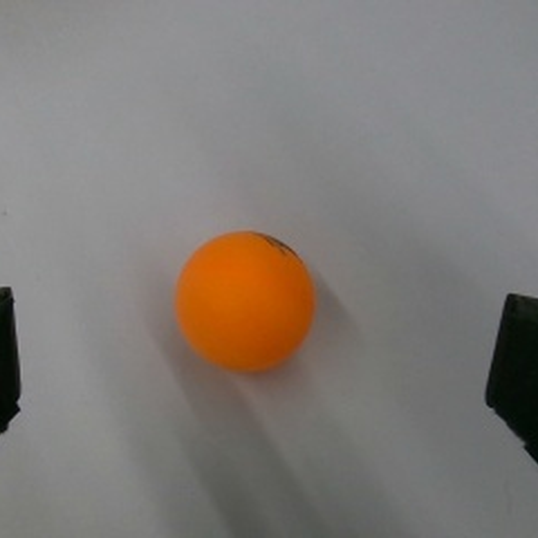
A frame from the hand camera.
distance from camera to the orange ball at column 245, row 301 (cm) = 12
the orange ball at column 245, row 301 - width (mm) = 37
